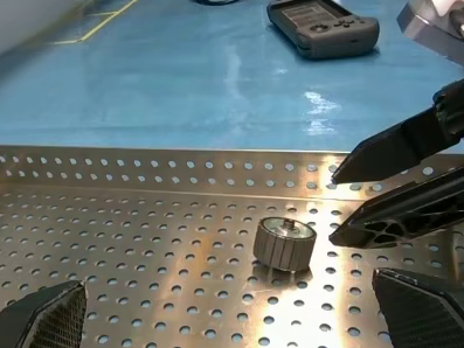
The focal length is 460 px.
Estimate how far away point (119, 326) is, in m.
0.246
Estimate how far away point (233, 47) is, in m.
0.597
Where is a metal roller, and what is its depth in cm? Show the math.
Position in the image: (285, 241)
Opposite edges: (256, 237), (312, 251)
Span in pixels = √((312 − 256)² + (251 − 237)²) = 58 px
Real span ≈ 3.2 cm
Distance from the camera = focal length × real span ÷ span in pixels = 460 × 3.2 ÷ 58 = 25.4 cm
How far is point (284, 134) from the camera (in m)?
0.395
